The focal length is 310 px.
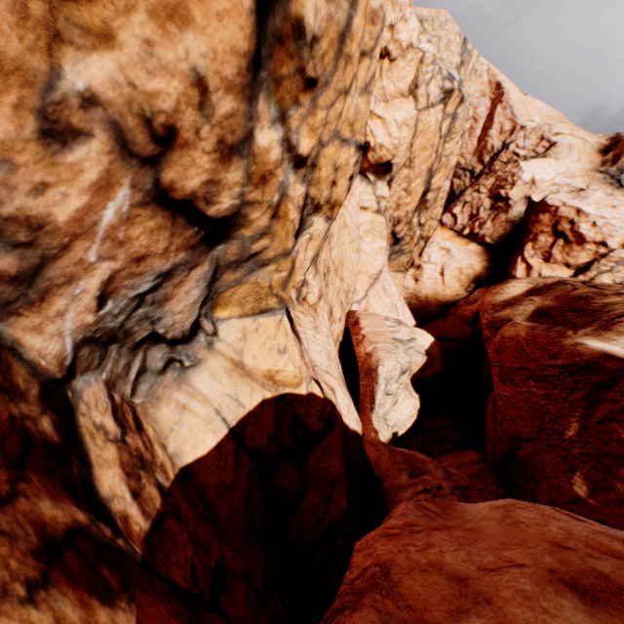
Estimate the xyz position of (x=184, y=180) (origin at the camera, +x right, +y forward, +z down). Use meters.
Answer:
(-2.23, 5.46, -2.30)

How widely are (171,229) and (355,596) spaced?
7335mm

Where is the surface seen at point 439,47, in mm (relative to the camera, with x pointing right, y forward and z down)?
(9596, 23531, -19965)

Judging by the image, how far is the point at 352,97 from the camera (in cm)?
768

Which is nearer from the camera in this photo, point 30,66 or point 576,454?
point 30,66

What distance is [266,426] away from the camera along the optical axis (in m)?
9.73

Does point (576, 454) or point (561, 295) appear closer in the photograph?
point (576, 454)

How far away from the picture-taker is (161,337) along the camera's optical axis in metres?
8.12

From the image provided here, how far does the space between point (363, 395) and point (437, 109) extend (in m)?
22.4

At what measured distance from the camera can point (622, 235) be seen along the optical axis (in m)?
26.7

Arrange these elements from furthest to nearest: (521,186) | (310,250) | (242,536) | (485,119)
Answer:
1. (485,119)
2. (521,186)
3. (310,250)
4. (242,536)

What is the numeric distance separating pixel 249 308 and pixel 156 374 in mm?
3224

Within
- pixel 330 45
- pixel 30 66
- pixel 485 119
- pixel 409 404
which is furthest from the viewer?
pixel 485 119

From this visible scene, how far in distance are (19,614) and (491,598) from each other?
234 inches

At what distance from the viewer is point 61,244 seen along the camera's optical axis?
441cm

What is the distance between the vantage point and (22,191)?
3672 mm

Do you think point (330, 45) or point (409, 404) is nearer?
point (330, 45)

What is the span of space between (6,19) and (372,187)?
75.2ft

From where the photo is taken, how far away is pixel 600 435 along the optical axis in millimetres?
12203

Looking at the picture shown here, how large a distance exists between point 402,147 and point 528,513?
76.2 feet

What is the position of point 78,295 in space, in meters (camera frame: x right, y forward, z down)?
(-3.84, 5.13, -0.26)

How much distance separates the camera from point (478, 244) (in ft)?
113

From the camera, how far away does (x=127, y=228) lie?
5.15 metres
